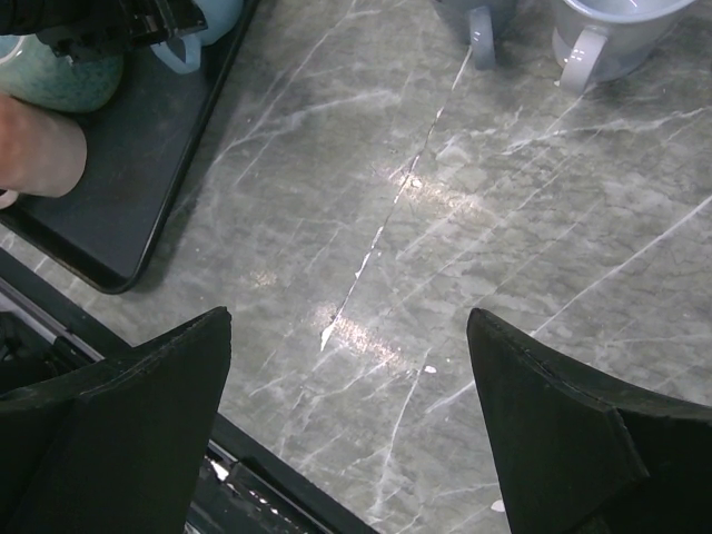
### how far away is the mug at [209, 16] from the pink cup at [39, 156]
In m, please. A rough figure will do.
0.21 metres

### How much extra distance from the camera does the pink cup at [39, 156] have compared with the spot at [191, 422], in m? A rough figure will do.
0.29 metres

### Give an estimate of the distance between the spot at [243, 233] and the spot at [487, 508]. In m, please. A rough figure will do.
0.29 metres

### distance camera the spot at [487, 508]
In m, please. A rough figure will do.
0.31 metres

